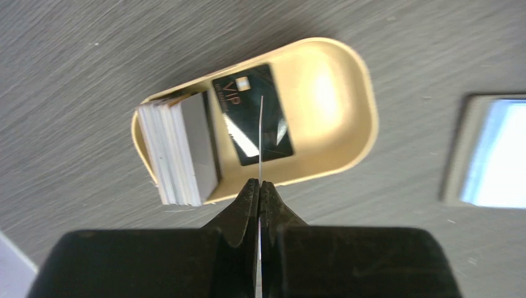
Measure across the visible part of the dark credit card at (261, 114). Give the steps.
Real size ≈ 5.3 cm
Edges: (226, 125), (281, 108)
Size in the image = √((281 − 226)² + (125 − 108)²) = 58 px
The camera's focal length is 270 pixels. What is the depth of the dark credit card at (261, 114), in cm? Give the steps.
Distance from the camera = focal length × real size / size in the image = 270 × 5.3 / 58 = 24.7 cm
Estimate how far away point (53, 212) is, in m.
0.328
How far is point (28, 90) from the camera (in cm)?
26.6
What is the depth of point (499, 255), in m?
0.272
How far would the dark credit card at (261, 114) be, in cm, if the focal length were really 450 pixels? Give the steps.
Distance from the camera = focal length × real size / size in the image = 450 × 5.3 / 58 = 41.1 cm
